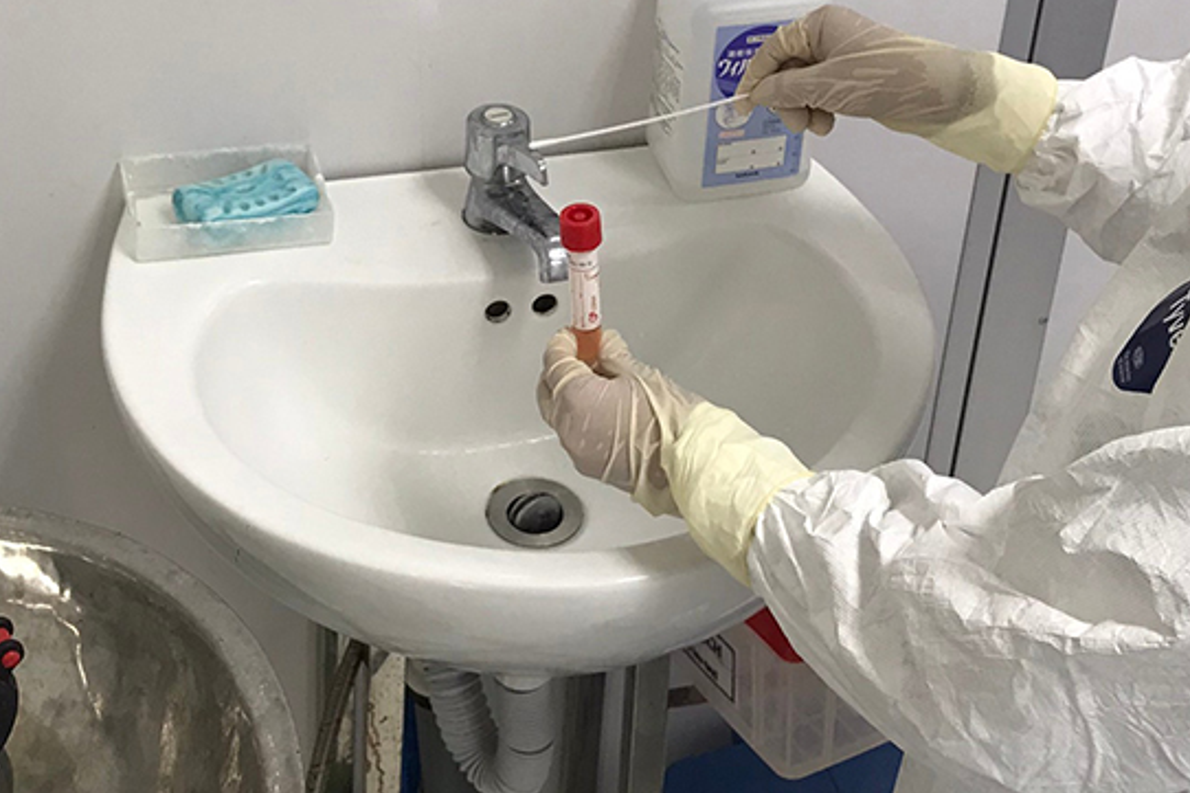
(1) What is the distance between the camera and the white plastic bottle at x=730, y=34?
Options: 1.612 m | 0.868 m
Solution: 1.612 m
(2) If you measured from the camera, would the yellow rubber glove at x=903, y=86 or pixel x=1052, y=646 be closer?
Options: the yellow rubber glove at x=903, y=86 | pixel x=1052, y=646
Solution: pixel x=1052, y=646
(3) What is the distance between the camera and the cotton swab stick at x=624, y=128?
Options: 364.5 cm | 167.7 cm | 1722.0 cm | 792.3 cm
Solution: 167.7 cm
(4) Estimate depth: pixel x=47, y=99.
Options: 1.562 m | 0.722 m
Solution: 1.562 m
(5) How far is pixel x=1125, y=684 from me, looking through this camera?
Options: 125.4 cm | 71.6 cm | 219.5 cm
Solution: 125.4 cm
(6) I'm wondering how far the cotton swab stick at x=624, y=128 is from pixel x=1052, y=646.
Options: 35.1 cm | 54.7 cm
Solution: 54.7 cm
